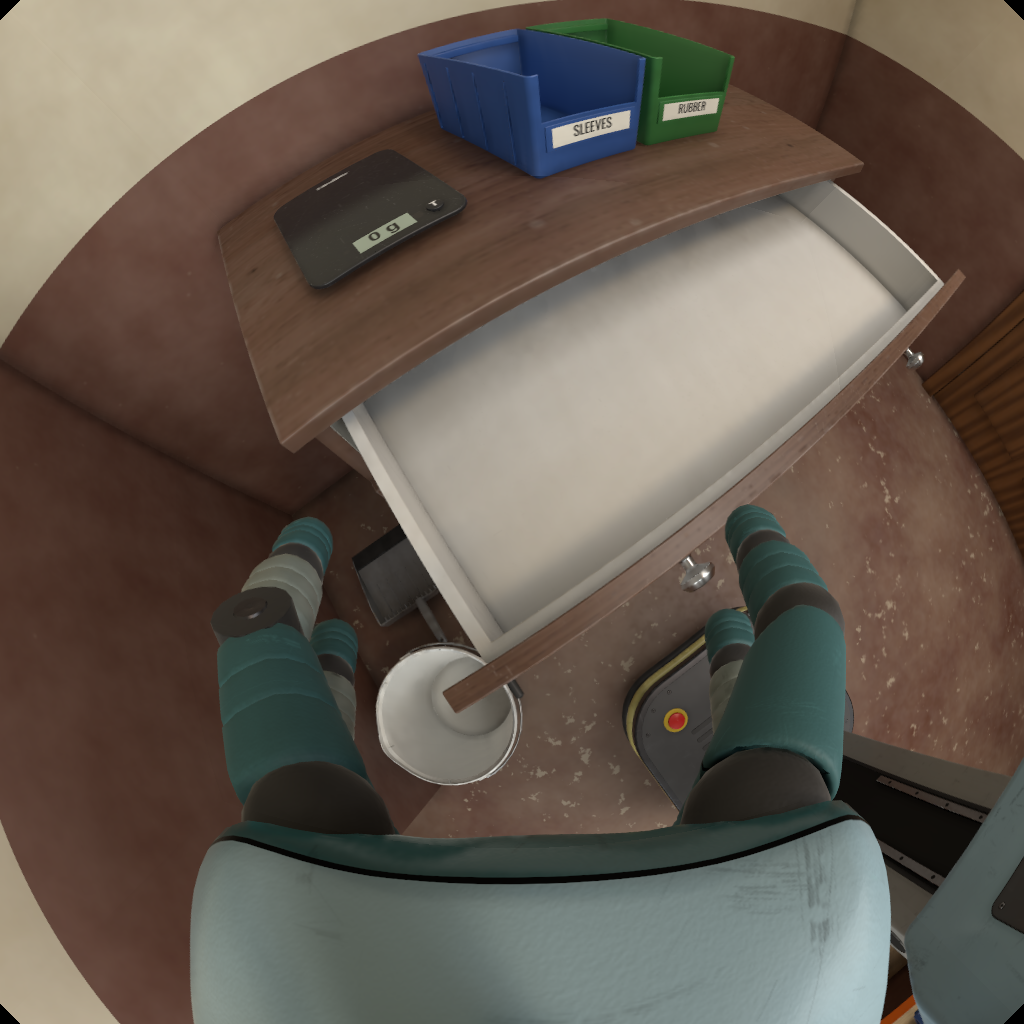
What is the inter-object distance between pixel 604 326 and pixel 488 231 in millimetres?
187

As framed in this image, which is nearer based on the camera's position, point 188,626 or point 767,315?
point 767,315

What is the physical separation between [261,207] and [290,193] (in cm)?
4.8

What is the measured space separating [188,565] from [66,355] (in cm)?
42.6

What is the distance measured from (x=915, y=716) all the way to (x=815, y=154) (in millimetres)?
1464

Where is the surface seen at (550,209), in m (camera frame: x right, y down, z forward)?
(0.037, -0.287, 0.335)

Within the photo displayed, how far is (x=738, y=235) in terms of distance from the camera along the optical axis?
488 mm

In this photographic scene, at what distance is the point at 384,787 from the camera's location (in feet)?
2.369

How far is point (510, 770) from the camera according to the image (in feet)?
3.040

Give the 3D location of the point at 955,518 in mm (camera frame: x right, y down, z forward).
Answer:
(1539, 23, 912)

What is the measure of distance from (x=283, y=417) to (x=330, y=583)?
2.957 feet

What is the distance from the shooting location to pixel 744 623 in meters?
0.120

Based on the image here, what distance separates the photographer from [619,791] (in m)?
0.881

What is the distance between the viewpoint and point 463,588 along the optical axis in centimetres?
34.1

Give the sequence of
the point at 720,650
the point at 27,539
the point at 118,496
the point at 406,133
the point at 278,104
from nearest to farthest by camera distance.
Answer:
the point at 720,650, the point at 27,539, the point at 278,104, the point at 406,133, the point at 118,496

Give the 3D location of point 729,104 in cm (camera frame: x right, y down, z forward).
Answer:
(34.8, -65.2, 39.6)

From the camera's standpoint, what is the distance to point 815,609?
0.061 metres

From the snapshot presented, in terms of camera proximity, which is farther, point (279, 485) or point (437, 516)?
point (279, 485)

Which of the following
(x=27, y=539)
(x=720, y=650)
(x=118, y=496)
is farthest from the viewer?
(x=118, y=496)

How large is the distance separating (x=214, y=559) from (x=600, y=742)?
3.112ft

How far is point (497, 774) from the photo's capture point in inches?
36.49

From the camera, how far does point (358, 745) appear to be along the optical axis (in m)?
0.754

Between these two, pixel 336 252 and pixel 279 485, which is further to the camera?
pixel 279 485
